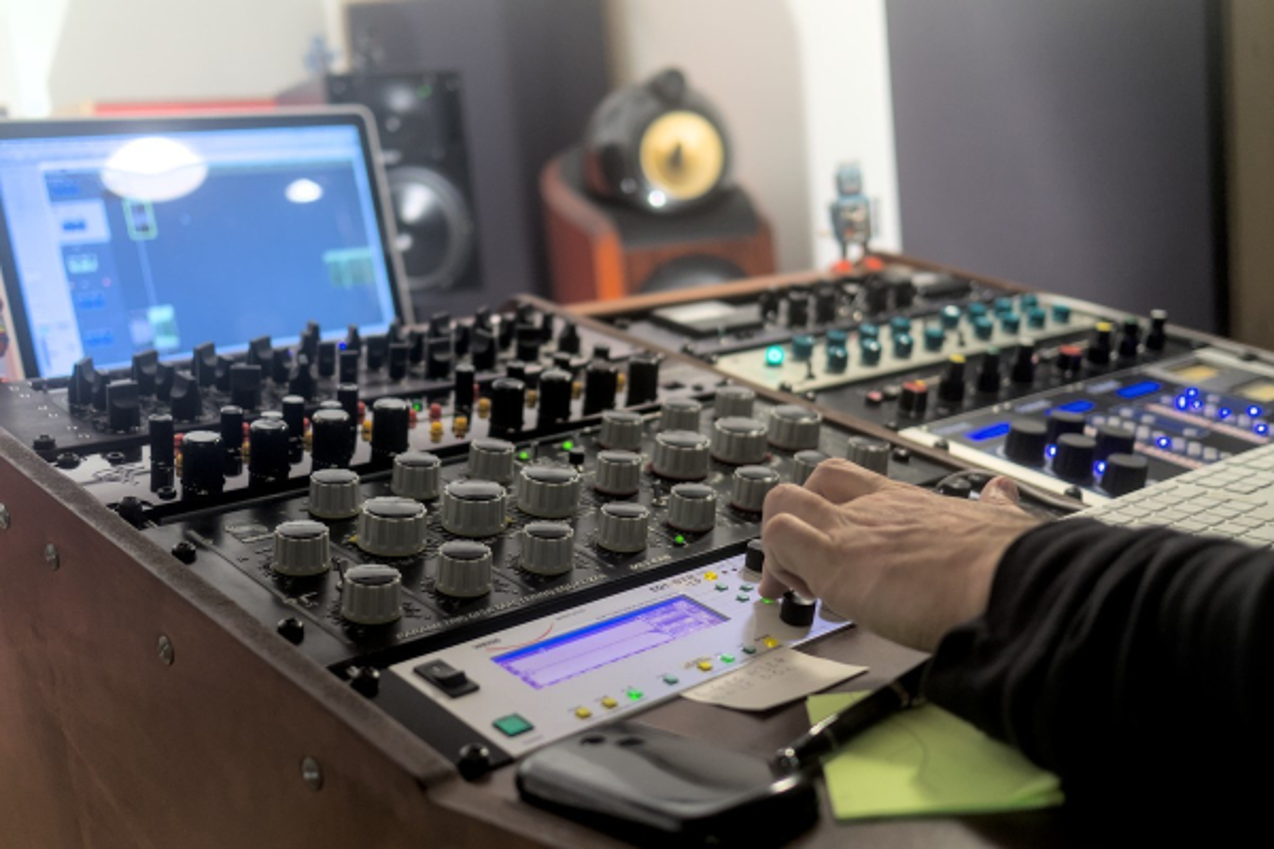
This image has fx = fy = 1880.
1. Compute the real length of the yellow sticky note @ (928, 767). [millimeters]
106 mm
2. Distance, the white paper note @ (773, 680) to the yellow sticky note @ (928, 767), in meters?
0.099 m
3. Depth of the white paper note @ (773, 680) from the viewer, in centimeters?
84.3 cm
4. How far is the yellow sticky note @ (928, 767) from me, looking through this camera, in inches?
30.2 in
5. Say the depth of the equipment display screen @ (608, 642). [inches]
34.3 in
